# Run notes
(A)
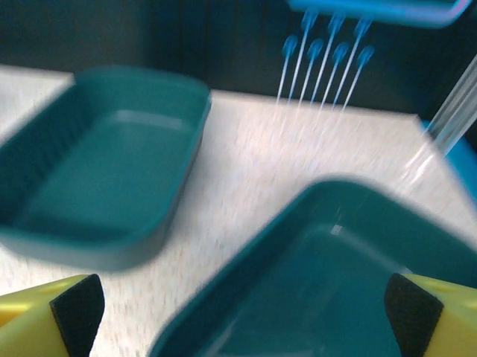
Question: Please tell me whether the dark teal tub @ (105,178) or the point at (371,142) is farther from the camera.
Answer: The point at (371,142)

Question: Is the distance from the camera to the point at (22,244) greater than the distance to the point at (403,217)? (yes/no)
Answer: No

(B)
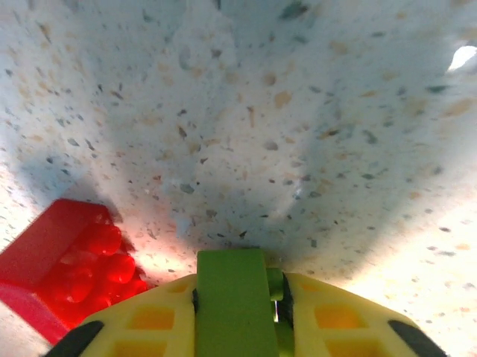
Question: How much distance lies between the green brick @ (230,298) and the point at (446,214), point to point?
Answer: Approximately 5.5 centimeters

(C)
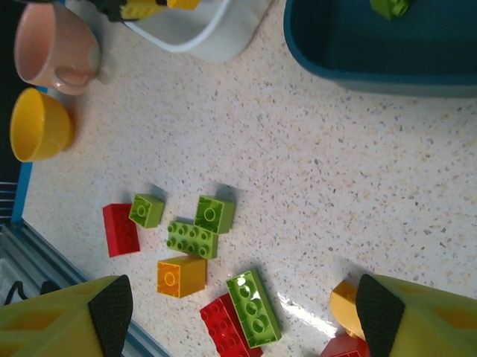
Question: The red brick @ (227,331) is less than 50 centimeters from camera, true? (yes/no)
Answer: Yes

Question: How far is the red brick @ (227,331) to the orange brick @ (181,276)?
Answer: Approximately 6.6 centimeters

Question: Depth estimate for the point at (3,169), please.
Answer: Approximately 57.6 centimeters

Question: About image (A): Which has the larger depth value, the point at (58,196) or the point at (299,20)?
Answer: The point at (299,20)

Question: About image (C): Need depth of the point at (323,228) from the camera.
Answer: Approximately 24.6 centimeters

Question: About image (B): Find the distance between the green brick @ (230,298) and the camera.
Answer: Approximately 7.6 centimeters

